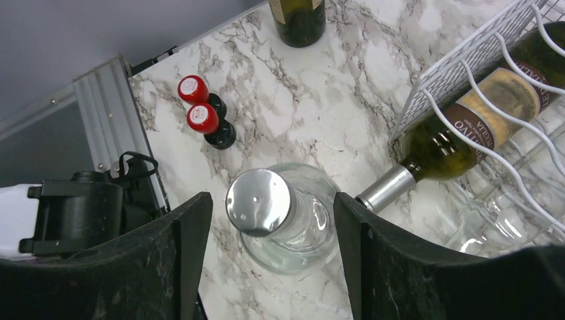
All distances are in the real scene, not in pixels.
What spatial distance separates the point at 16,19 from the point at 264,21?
1.077 feet

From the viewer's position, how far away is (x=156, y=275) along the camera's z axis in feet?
0.279

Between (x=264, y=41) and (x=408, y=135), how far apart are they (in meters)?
0.261

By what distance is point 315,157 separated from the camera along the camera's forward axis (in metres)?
0.380

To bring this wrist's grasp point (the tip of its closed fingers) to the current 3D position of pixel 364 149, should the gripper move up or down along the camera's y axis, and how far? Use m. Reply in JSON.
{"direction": "up", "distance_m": 0.035}

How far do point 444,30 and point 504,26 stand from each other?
0.514 feet

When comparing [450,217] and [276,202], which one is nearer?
[276,202]

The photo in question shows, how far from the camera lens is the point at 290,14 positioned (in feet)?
1.189

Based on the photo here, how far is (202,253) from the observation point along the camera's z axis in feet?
0.432

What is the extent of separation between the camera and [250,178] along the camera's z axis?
139mm

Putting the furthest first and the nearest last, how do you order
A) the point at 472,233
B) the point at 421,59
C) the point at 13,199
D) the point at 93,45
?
1. the point at 93,45
2. the point at 421,59
3. the point at 472,233
4. the point at 13,199

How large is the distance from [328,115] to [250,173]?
0.272 metres

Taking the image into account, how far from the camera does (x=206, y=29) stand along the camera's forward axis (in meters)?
0.504

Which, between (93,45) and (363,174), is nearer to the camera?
(363,174)

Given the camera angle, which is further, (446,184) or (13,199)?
(446,184)

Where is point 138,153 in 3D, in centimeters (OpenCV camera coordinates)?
(-20.9, -1.3, 41.3)

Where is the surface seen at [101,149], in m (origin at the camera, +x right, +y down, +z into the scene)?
(-0.283, -0.019, 0.445)

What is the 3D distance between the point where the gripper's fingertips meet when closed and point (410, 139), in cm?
21.7

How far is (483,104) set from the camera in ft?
0.914

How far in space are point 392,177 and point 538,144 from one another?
0.177 meters

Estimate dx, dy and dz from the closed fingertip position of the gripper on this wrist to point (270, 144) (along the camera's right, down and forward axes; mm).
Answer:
(-14, -43, 248)

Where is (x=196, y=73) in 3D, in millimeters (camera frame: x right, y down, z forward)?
(-137, -139, 451)

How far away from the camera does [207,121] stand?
1.118 ft

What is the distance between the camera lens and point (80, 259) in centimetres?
6.8

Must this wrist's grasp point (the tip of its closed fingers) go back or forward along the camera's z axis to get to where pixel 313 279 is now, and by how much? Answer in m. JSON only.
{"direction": "forward", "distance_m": 0.193}

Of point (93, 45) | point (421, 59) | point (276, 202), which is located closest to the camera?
point (276, 202)

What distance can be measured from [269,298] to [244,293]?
0.031m
